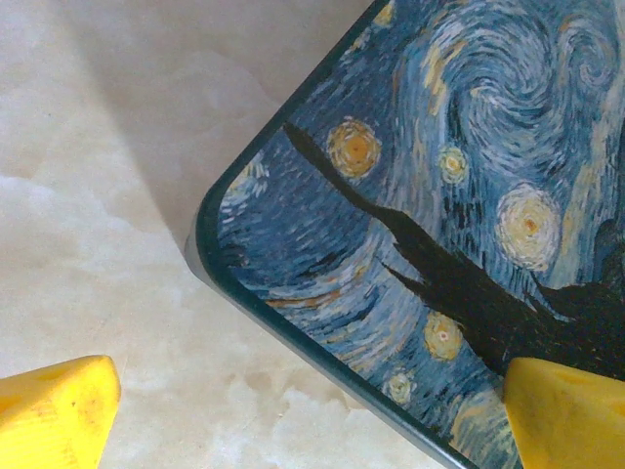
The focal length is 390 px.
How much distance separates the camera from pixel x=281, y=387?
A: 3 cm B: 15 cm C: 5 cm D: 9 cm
B
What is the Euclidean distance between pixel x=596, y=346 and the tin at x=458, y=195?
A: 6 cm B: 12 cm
A
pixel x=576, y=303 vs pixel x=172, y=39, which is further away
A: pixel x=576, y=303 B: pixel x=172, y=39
B
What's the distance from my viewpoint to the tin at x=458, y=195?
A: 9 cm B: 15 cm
A
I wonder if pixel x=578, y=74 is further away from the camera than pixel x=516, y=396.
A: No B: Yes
B
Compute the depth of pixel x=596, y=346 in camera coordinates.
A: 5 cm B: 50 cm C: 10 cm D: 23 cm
C
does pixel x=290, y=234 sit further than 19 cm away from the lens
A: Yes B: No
B
